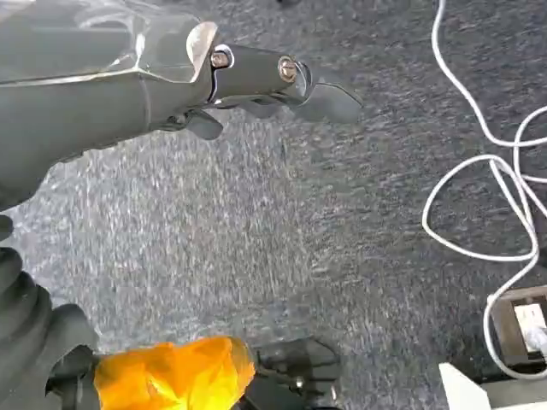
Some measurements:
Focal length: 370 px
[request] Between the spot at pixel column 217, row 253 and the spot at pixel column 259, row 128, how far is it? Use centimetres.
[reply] 21.8 centimetres.
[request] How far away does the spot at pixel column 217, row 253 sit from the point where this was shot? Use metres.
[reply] 0.596 metres.
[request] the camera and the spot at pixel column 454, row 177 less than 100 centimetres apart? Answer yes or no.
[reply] Yes.
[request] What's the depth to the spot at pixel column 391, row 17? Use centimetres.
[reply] 58.9 centimetres.
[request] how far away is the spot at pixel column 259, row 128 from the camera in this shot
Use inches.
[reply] 24.1 inches.
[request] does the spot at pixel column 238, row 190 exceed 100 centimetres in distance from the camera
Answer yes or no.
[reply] No.
